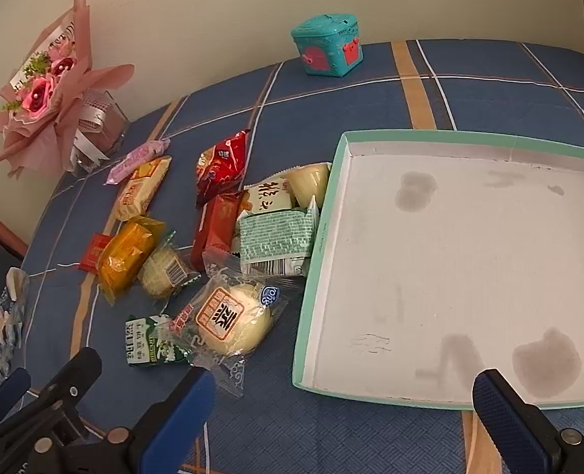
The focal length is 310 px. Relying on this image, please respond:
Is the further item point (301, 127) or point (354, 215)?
point (301, 127)

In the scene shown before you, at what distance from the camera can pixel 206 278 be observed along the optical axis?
0.29 meters

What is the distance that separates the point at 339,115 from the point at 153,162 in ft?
0.83

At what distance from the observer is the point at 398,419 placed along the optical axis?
16.5cm

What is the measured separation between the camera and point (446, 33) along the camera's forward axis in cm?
42.3

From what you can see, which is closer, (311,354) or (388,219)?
(311,354)

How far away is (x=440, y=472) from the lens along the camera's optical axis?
134mm

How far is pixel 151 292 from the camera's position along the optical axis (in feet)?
0.92

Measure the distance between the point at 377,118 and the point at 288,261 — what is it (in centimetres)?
20.4

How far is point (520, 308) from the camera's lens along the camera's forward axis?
172mm

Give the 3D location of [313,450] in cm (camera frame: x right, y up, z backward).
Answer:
(0.9, -14.0, -17.0)

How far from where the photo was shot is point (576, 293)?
0.16 metres

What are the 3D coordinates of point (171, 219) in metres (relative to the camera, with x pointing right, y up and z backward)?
(-0.144, 0.024, -0.353)

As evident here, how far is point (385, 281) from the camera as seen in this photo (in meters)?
0.22

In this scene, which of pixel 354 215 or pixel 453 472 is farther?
pixel 354 215

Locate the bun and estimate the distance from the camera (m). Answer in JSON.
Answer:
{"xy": [230, 317], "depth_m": 0.202}

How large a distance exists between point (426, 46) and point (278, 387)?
52.0 centimetres

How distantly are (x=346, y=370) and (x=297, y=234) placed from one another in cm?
10.5
